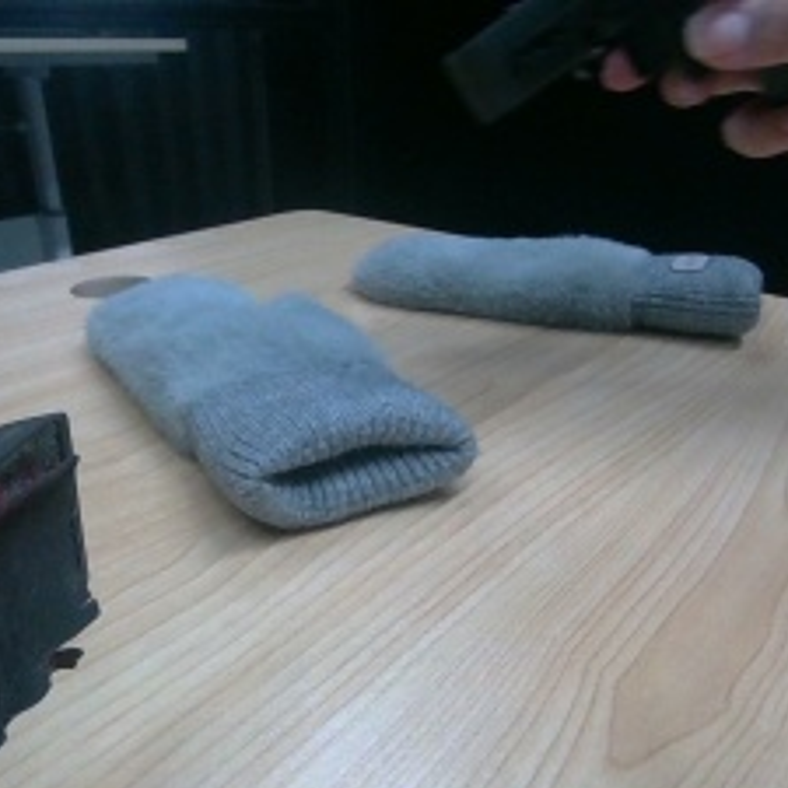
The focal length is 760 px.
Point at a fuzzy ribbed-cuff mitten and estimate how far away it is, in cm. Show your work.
Location: (558, 281)
Opposite edges: (363, 261), (756, 300)
Span in the image = √((756 − 363)² + (300 − 261)²) = 395 px
Real span ≈ 20.8 cm
Depth = focal length × real span ÷ span in the image = 760 × 20.8 ÷ 395 = 40.0 cm
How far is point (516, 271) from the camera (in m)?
0.408
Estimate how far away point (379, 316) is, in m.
0.421
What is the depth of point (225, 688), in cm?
17.7
